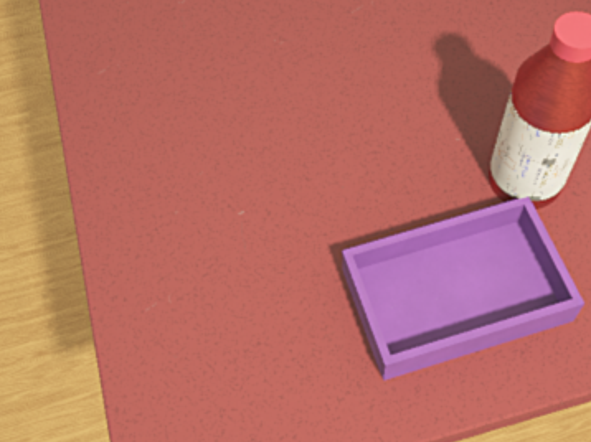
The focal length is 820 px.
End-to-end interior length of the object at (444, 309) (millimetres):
135 mm
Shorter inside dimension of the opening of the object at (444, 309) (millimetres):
81 mm
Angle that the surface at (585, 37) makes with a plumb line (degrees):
90°
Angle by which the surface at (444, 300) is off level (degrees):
0°
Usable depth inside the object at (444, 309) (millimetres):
26 mm
